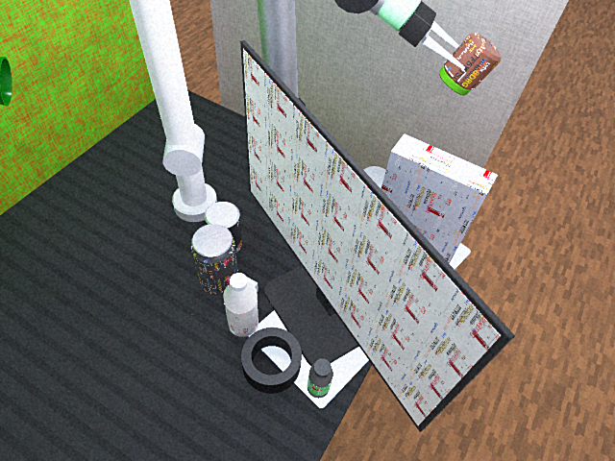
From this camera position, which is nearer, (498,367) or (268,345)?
(268,345)

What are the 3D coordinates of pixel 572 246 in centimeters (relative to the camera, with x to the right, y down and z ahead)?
(108.5, 6.5, 194.5)

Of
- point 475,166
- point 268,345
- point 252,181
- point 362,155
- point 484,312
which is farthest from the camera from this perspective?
point 362,155

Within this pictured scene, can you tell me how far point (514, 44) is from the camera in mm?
1041

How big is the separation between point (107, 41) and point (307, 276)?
0.738 meters

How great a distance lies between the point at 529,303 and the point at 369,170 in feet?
3.433

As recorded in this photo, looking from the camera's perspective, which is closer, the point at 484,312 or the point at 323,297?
the point at 484,312

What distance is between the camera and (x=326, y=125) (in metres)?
1.515

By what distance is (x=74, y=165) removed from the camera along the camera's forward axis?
47.35 inches

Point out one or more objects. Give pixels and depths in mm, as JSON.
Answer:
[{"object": "jar", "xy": [474, 63], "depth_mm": 910}, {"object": "bottle", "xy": [320, 378], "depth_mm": 824}]

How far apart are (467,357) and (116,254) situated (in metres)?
0.786

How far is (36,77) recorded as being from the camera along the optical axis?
1018 millimetres

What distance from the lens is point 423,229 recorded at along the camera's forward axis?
0.981 m

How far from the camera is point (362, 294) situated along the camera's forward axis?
2.517 feet

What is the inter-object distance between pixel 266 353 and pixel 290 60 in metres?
0.601

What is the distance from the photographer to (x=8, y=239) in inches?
41.71

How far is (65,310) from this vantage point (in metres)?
0.966

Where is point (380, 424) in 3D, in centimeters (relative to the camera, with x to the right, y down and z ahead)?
(22.6, 60.7, 147.9)
